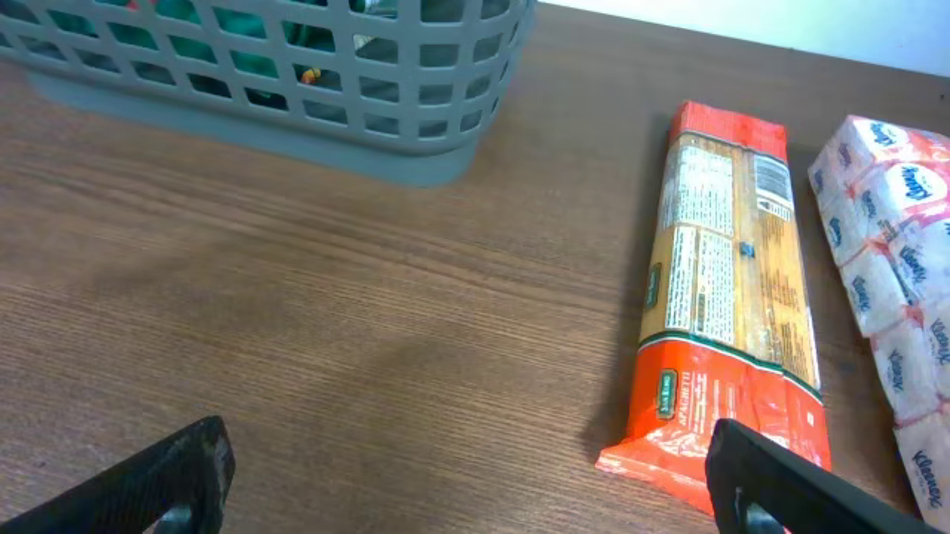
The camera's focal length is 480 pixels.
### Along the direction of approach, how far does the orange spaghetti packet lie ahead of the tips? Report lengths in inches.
4.3

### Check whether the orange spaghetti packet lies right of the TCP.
Yes.

